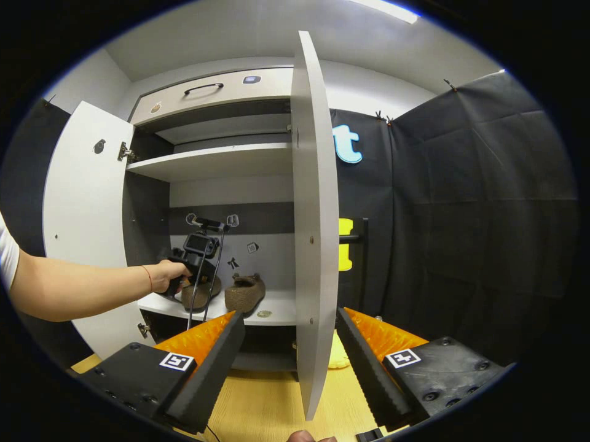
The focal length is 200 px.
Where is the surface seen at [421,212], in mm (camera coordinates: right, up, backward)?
(704, 57, -927)

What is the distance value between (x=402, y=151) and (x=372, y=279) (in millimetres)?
953

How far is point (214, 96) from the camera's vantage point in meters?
0.39

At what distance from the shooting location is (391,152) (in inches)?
46.68

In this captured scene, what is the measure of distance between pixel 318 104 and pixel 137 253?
64.4 cm

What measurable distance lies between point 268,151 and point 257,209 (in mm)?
299

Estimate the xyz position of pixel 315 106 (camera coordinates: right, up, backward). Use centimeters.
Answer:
(1.9, 11.5, -14.6)

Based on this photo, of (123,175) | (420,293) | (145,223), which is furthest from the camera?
(420,293)

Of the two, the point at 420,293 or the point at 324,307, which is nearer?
the point at 324,307

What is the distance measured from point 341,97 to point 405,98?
0.69 m

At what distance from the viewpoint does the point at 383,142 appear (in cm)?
118.8

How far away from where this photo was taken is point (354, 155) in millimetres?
1137

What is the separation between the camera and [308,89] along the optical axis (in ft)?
0.50

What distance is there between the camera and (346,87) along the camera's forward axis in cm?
122.1

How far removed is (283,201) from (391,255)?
861 mm

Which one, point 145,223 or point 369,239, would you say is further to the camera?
point 369,239

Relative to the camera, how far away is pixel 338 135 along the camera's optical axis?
3.706 ft

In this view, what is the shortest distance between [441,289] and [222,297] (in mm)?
987

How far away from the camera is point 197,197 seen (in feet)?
2.28

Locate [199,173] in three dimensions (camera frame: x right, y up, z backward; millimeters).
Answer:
(-327, 189, -603)

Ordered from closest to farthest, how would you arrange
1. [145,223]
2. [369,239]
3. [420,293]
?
[145,223] < [420,293] < [369,239]

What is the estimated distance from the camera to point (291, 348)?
0.50 metres
